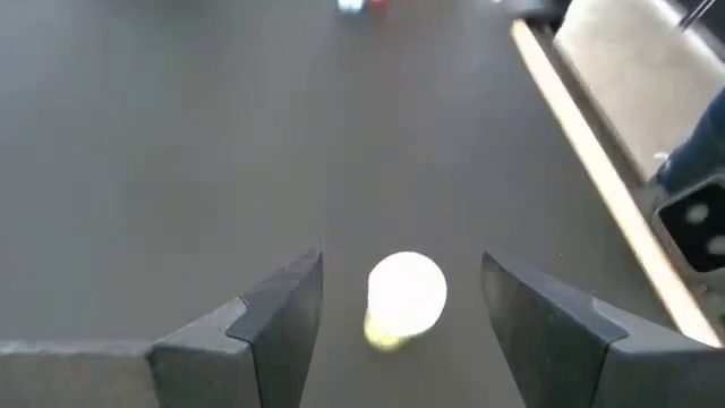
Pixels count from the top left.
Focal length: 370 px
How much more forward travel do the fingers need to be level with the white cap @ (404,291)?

approx. 1.3 cm

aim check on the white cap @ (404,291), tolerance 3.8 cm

yes

